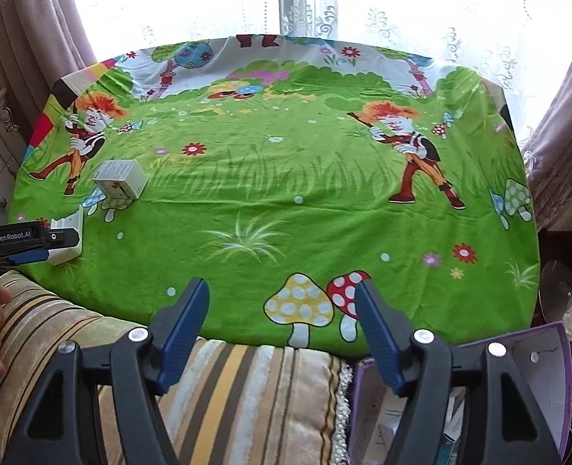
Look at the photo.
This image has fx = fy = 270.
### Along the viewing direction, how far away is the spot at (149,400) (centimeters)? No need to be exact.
The spot at (149,400) sits about 5cm away.

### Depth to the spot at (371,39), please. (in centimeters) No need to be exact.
Maybe 53cm.

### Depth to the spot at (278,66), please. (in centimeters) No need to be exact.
Close to 53cm.

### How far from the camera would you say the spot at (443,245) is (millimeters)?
Maybe 280mm.

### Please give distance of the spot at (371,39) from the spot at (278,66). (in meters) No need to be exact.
Around 0.26m, point to point.

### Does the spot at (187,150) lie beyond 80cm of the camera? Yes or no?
no

